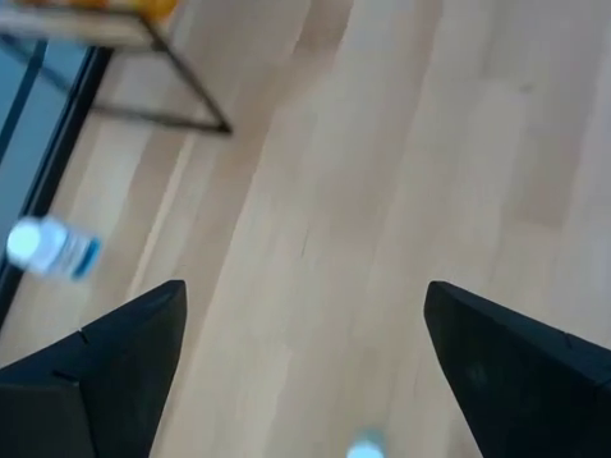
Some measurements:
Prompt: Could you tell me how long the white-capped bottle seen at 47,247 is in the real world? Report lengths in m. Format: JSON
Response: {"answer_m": 0.090}

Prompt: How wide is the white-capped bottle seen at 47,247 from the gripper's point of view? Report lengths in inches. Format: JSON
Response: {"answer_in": 2.2}

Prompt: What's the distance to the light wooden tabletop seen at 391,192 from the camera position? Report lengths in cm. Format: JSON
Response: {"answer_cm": 38.8}

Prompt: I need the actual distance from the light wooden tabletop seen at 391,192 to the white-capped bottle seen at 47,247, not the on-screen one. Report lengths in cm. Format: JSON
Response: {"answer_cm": 33.5}

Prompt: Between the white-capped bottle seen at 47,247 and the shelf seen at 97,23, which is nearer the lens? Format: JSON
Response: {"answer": "shelf"}

